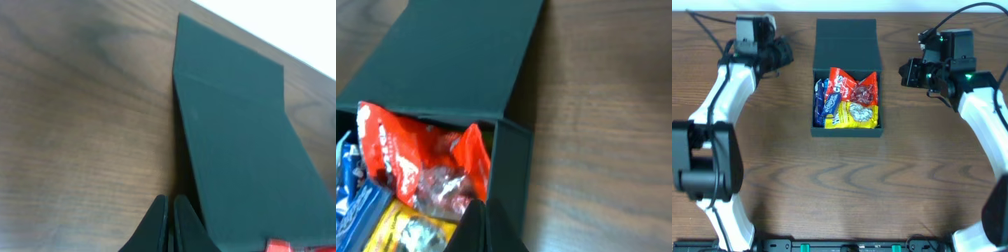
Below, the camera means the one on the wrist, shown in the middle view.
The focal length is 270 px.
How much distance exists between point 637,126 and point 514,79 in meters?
0.11

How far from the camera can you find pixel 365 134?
0.819 feet

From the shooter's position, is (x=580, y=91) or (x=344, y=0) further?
(x=344, y=0)

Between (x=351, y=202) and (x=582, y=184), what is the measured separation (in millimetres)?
222

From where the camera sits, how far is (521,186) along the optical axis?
0.24 metres

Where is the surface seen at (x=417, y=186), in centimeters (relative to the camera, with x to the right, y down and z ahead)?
(-7.8, 5.5, 23.8)

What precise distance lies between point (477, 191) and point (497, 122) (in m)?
0.06

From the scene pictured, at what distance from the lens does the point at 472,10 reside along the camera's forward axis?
0.995 ft

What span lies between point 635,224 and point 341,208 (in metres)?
0.27

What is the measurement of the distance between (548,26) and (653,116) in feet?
0.43

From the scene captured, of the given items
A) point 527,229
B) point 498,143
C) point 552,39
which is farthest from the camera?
point 552,39

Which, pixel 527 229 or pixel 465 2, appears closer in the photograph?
pixel 527 229

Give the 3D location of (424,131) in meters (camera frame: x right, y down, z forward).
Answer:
(-0.073, 0.005, 0.242)

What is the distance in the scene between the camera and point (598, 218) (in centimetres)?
23.4

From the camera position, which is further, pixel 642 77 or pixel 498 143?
pixel 642 77

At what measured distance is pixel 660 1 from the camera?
242 mm

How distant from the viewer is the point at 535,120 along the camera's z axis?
269mm

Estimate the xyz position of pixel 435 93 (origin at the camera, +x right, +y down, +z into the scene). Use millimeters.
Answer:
(-60, -28, 229)

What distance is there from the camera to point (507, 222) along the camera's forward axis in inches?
2.91

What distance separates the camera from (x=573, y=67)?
262 mm

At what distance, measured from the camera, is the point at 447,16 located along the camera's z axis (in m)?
0.31

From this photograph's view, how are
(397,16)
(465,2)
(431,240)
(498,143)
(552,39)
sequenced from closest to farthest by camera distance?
(498,143)
(431,240)
(552,39)
(465,2)
(397,16)

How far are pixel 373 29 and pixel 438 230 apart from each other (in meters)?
0.32
